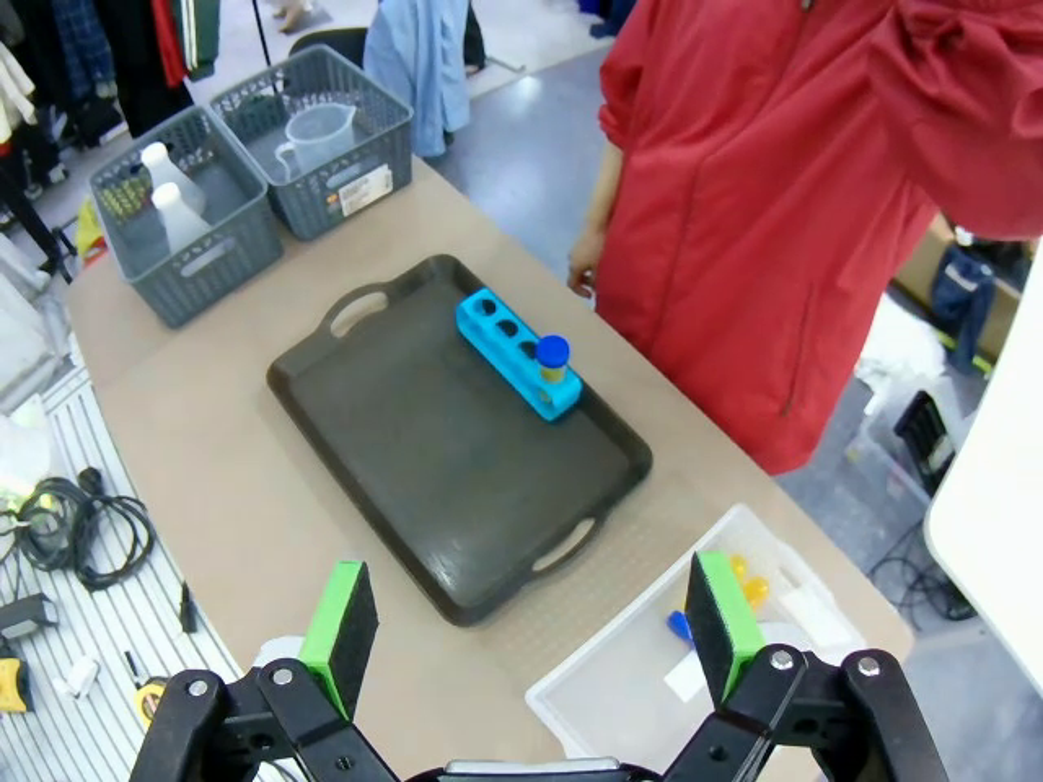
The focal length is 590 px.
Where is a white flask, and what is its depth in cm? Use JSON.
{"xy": [157, 162], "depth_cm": 68.5}
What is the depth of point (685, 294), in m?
0.65
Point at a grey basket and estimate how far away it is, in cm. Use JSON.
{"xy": [316, 199], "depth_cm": 73.1}
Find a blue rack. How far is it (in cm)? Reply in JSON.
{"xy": [486, 321], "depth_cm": 66.6}
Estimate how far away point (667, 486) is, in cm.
65.1
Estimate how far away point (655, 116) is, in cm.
57.6
